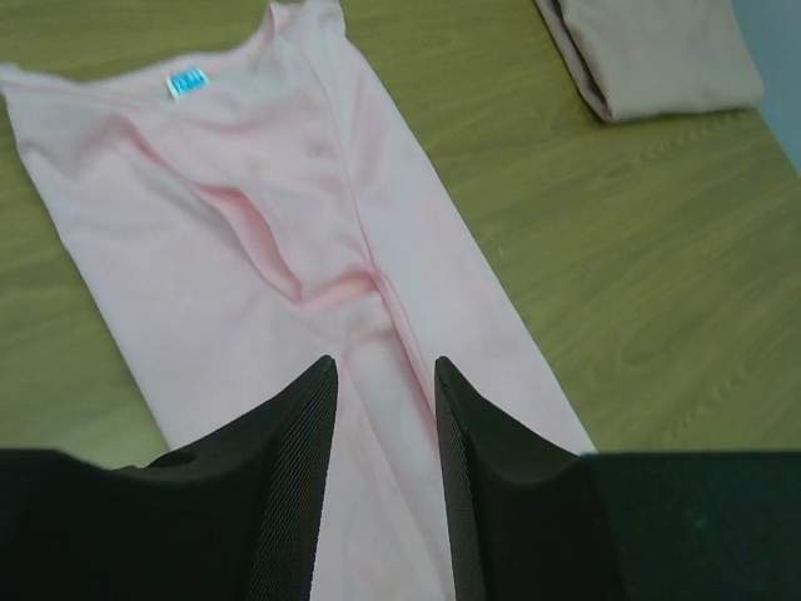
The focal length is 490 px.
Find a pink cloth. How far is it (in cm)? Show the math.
Position in the image: (259, 224)
Edges: (138, 384), (450, 203)
Span in pixels = sqrt((450 - 138)^2 + (384 - 203)^2) = 361 px
True span ≈ 23.8 cm
Depth = focal length * true span / span in pixels = 490 * 23.8 / 361 = 32.3 cm
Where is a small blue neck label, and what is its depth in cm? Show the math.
Position in the image: (190, 80)
Edges: (170, 88), (204, 74)
Span in pixels = sqrt((204 - 170)^2 + (88 - 74)^2) = 37 px
True span ≈ 2.5 cm
Depth = focal length * true span / span in pixels = 490 * 2.5 / 37 = 33.1 cm
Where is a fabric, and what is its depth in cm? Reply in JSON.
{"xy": [641, 56], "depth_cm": 45.6}
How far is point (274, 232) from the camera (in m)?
0.32
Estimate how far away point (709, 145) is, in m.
0.50
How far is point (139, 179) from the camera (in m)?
0.29
